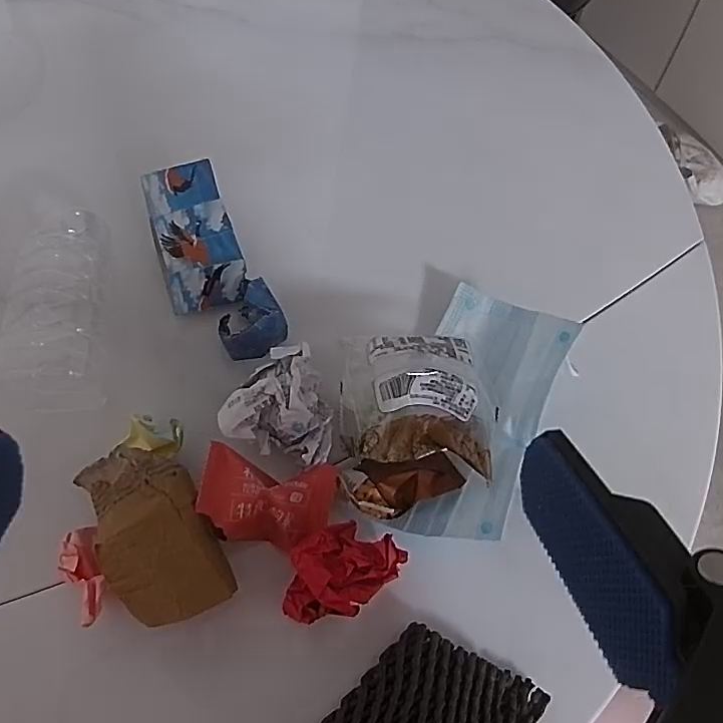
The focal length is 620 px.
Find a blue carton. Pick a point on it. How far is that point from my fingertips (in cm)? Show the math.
Where the fingertips would meet: pixel (273, 435), depth ≈ 13.1 cm
Blue carton: pixel (195, 238), depth ≈ 39.2 cm
Forward = object depth - fingertip depth = 39.2 - 13.1 = 26.1 cm
Right of the fingertips ≈ -5.0 cm
Down from the fingertips ≈ -5.7 cm
Straight-line distance = √(forward² + right² + down²) = √(26.1² + (-5.0)² + (-5.7)²) = 27.2 cm
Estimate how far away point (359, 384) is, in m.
0.32
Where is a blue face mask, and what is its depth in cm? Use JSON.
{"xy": [518, 346], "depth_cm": 36.4}
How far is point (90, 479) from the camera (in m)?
0.30
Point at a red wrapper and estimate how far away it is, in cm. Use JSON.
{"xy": [340, 577], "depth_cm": 26.8}
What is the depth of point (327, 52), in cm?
56.5
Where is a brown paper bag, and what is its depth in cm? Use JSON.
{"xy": [161, 559], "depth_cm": 26.9}
